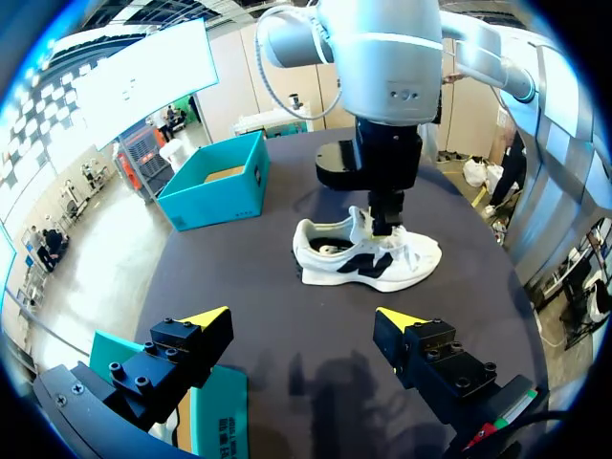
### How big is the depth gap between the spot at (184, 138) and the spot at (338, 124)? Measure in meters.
2.46 m

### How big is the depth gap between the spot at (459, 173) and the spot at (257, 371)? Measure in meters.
1.59 m

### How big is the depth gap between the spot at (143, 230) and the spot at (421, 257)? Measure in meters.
1.80 m

